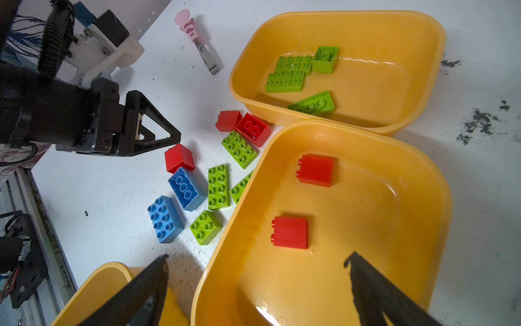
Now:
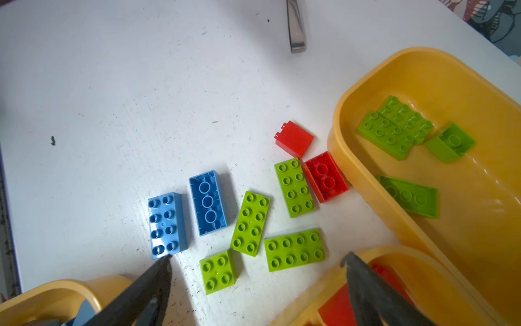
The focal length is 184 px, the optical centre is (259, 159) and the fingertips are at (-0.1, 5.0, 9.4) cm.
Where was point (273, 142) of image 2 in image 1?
[217, 131]
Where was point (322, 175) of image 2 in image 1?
[249, 128]
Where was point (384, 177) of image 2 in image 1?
[291, 104]
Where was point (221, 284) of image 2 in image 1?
[206, 230]
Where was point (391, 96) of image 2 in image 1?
[279, 57]
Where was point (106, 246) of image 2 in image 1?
[133, 257]
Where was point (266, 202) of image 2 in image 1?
[223, 167]
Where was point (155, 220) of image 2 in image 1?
[154, 217]
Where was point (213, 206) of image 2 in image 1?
[187, 187]
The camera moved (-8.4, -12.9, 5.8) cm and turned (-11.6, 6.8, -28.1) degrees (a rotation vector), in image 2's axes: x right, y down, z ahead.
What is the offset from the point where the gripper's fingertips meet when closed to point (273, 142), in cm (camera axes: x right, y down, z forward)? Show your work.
Match in image 1: (217, 131)
Lens distortion: small
Without the rotation = (217, 131) rotated by (11.6, -6.8, 28.1) degrees = (220, 67)
Disparity in y = 67 − 142 = -75 px
Pixels from centre = 67 − 159 = -92 px
Depth = (focal length × move down − pixels from centre × move ahead) ÷ disparity = (184 × (-12.9) − (-92) × 5.8) ÷ (-75) = (-2373.6 − (-533.6)) ÷ (-75) = -1840 ÷ (-75) = 24.5 cm
Right of the camera ≈ 1.7 cm
Down from the camera ≈ -2.1 cm
Offset = (right, down, depth) − fingertips = (1.7, -2.1, 24.5) − (-0.1, 5.0, 9.4) = (1.8, -7.1, 15.1) cm
Is that point where the fingertips would close? no
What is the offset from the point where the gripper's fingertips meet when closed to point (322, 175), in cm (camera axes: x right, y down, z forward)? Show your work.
Match in image 1: (249, 128)
Lens distortion: small
Without the rotation = (249, 128) rotated by (11.6, -6.8, 28.1) degrees = (253, 82)
Disparity in y = 82 − 175 = -93 px
Pixels from centre = 82 − 159 = -77 px
Depth = (focal length × move down − pixels from centre × move ahead) ÷ disparity = (184 × (-12.9) − (-77) × 5.8) ÷ (-93) = (-2373.6 − (-446.6)) ÷ (-93) = -1927 ÷ (-93) = 20.7 cm
Right of the camera = (x − centre x) × depth ÷ focal length = (322 − 259) × 20.7 ÷ 184 = 7.1 cm
Down from the camera = (y − centre y) × depth ÷ focal length = (175 − 159) × 20.7 ÷ 184 = 1.8 cm
Offset = (right, down, depth) − fingertips = (7.1, 1.8, 20.7) − (-0.1, 5.0, 9.4) = (7.2, -3.2, 11.3) cm
Is that point where the fingertips would close? no
